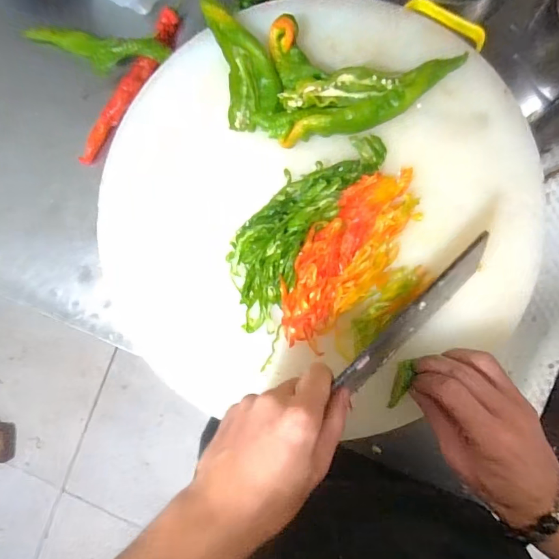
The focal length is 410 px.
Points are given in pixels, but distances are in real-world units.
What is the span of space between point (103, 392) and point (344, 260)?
1.28m

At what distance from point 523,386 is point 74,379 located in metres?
1.34

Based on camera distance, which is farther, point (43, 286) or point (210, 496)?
point (43, 286)

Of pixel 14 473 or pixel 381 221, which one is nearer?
pixel 381 221

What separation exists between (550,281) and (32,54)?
2.364ft

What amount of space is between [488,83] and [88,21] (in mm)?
577

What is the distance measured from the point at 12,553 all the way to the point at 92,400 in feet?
2.16

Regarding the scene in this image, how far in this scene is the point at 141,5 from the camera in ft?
1.69

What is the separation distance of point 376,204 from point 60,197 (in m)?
0.40

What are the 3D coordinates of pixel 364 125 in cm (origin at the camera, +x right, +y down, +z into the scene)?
(7.6, -13.8, 37.1)

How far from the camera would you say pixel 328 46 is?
39.7 centimetres

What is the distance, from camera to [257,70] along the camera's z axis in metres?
0.39

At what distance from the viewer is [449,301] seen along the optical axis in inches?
14.58

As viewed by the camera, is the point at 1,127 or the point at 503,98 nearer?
the point at 503,98

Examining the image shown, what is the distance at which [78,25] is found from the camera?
0.62 metres

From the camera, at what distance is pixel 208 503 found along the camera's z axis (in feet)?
0.82

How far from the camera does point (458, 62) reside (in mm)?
368

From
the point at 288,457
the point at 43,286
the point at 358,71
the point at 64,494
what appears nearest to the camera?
the point at 288,457

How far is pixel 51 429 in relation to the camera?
1.44 m

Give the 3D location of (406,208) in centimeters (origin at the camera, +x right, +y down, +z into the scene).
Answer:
(11.4, -6.3, 37.1)

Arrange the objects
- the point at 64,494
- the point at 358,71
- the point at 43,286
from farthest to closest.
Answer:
the point at 64,494 → the point at 43,286 → the point at 358,71

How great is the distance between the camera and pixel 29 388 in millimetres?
1446

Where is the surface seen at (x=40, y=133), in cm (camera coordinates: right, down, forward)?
(-31.3, -19.0, 54.5)
